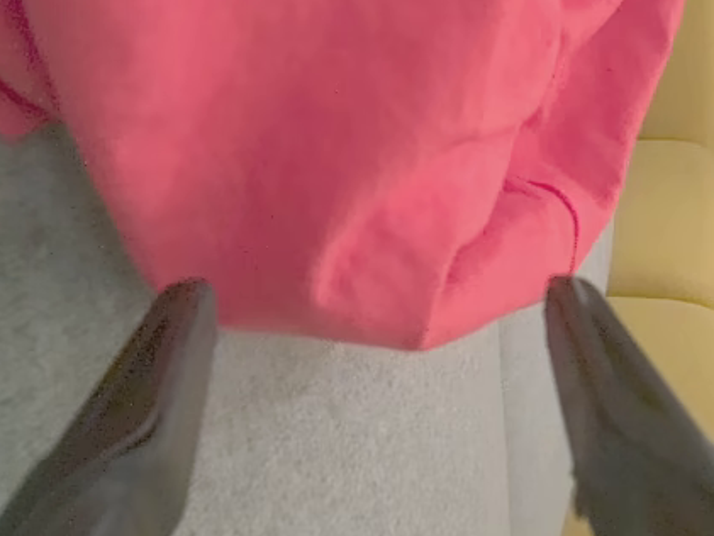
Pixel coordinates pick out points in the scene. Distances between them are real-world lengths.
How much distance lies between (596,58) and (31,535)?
0.565ft

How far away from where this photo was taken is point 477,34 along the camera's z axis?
0.319 feet

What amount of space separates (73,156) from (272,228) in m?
0.043

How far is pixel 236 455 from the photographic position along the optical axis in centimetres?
17.1

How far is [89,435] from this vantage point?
8.1 centimetres

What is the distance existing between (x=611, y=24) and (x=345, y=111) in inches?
5.05

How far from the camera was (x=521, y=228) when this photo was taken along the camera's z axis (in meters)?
0.156

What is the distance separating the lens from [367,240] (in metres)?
0.104

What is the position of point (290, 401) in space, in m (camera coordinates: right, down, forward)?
(-0.015, 0.031, 0.193)

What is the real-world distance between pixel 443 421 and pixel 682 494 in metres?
0.238

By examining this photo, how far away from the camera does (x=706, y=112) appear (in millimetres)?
2694

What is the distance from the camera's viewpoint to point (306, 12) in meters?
0.094

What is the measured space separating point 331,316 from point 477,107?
32 mm

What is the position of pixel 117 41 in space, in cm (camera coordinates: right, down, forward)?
(-2.2, -2.1, 7.7)

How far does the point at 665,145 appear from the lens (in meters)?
2.679

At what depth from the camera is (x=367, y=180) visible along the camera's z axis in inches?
3.86

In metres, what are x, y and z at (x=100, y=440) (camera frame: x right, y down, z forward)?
(-0.024, 0.016, 0.080)
